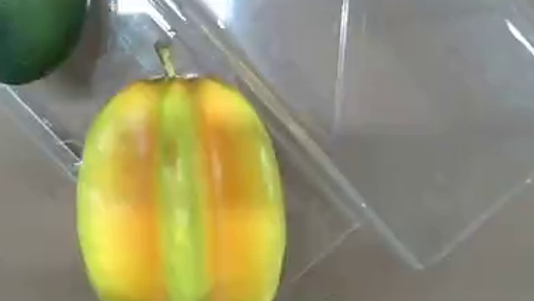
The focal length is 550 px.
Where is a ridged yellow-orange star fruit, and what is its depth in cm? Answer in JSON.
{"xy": [180, 214], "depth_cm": 17.0}
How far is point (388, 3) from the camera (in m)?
0.253
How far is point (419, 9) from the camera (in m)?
0.254
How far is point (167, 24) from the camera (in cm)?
25.2
